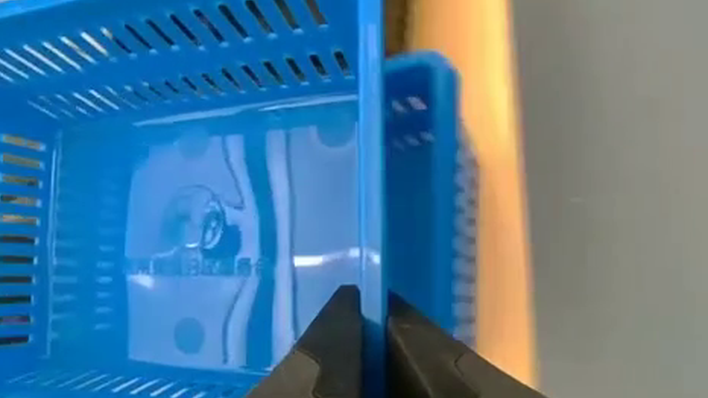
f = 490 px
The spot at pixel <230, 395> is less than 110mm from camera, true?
no
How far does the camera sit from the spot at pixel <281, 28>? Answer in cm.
Looking through the camera, the spot at pixel <281, 28> is about 15.5cm away.
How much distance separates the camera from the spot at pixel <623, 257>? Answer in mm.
The distance between the lens and the spot at pixel <623, 257> is 295mm.
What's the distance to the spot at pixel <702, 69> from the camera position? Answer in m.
From the lens, the spot at pixel <702, 69> is about 0.293m away.
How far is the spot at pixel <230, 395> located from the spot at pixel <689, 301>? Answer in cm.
The spot at pixel <230, 395> and the spot at pixel <689, 301> are 24.9cm apart.
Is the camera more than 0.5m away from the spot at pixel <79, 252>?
no
